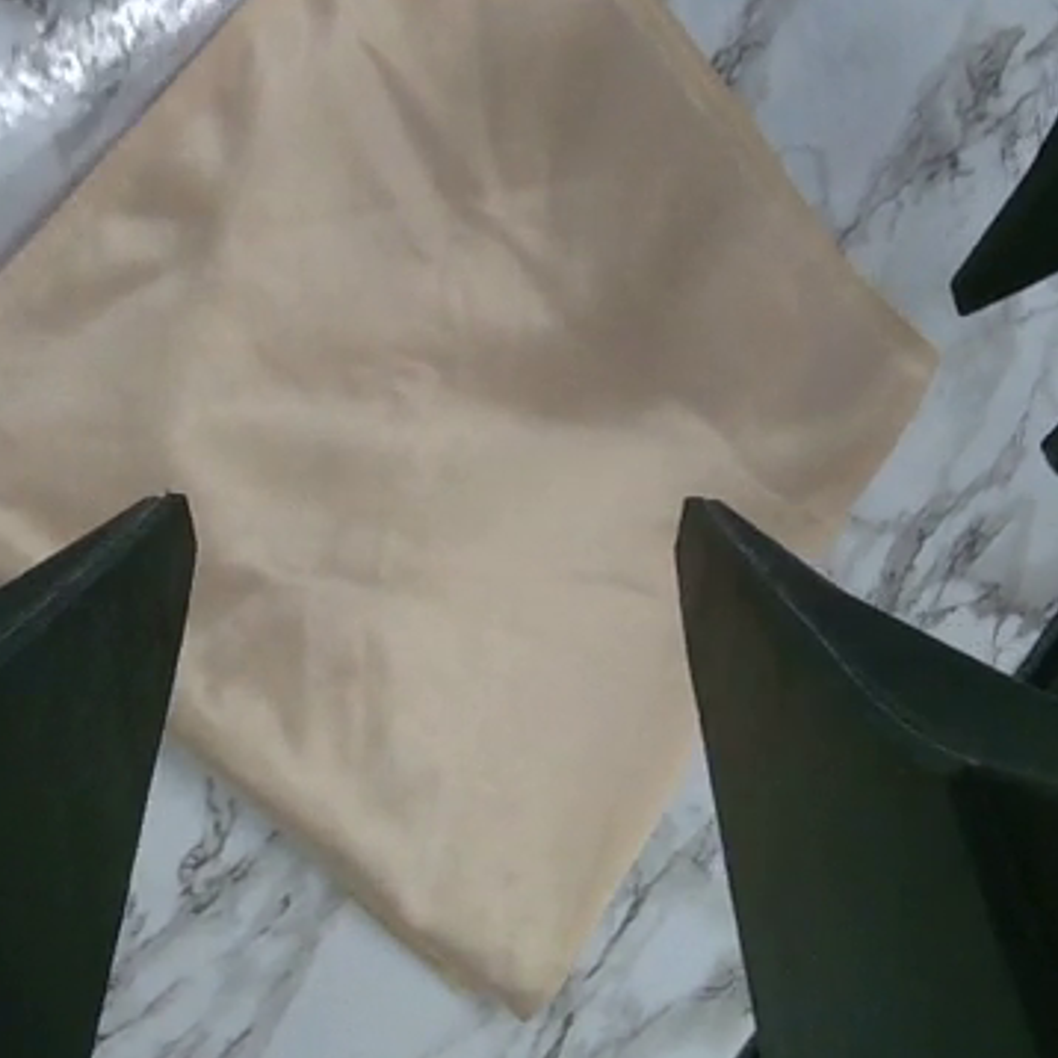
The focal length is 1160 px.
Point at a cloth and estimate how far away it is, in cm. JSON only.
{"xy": [444, 288], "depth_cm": 31.1}
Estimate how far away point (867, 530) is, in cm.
40.7
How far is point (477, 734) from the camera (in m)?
0.32
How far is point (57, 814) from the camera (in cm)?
10.7
